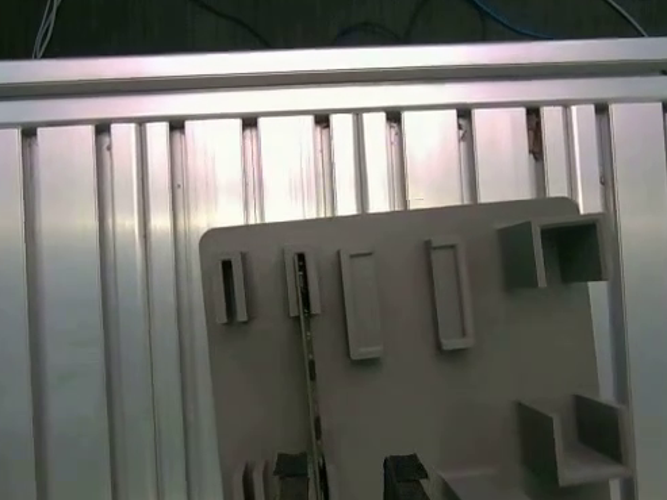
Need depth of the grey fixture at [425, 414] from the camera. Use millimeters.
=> Approx. 282 mm
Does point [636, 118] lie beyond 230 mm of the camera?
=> Yes
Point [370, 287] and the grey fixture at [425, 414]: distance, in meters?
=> Approx. 0.074 m
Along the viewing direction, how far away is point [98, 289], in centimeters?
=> Approx. 28.3 cm
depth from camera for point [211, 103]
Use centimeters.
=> Approx. 29.4 cm
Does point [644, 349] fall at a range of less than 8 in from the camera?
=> No
